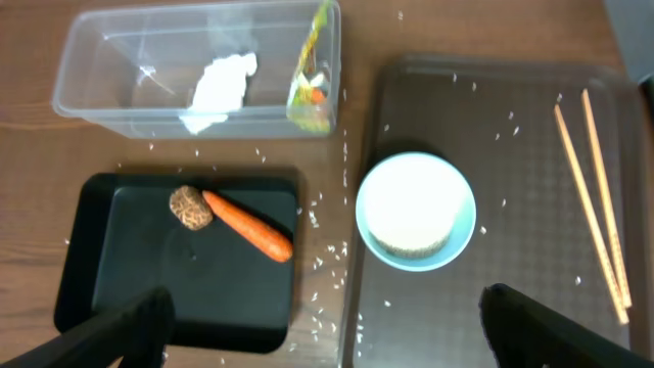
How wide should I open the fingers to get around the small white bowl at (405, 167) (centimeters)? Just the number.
12.0
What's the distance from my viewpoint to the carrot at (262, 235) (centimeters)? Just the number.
37.0
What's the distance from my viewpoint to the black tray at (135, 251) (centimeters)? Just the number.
41.5
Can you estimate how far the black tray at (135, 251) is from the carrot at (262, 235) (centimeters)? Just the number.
17.8
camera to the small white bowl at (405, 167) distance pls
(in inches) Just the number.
14.2
